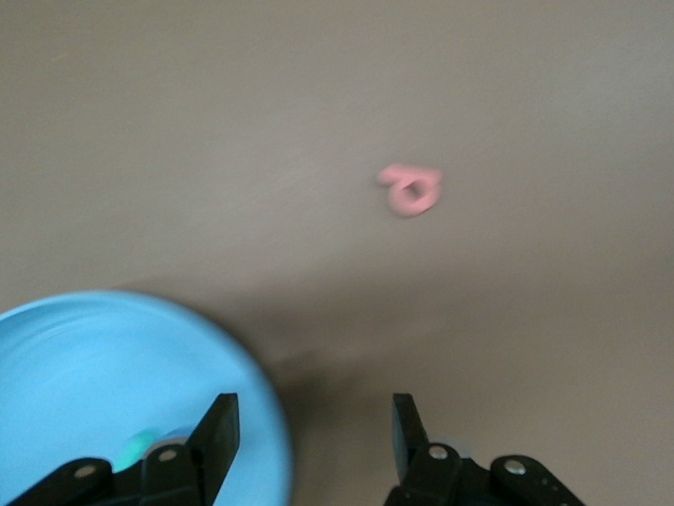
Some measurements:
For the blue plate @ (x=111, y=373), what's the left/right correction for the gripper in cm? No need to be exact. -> left: 12 centimeters
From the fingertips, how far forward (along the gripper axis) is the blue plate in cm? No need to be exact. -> 6 centimeters
